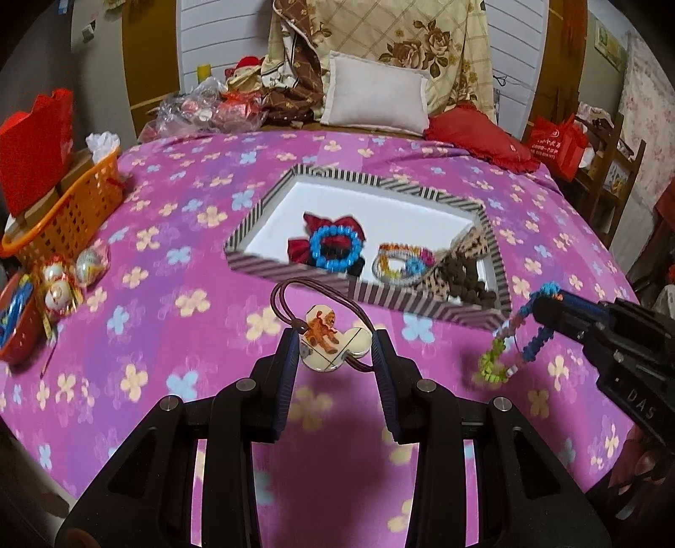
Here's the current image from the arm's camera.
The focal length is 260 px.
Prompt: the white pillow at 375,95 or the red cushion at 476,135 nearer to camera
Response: red cushion

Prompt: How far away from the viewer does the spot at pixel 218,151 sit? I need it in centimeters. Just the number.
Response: 55.3

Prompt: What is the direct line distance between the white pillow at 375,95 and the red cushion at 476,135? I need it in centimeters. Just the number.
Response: 38.9

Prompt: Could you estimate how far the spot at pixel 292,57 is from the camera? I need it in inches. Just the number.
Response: 26.8

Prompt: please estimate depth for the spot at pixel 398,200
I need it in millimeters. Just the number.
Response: 410

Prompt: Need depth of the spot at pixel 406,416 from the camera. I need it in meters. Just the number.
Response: 0.069

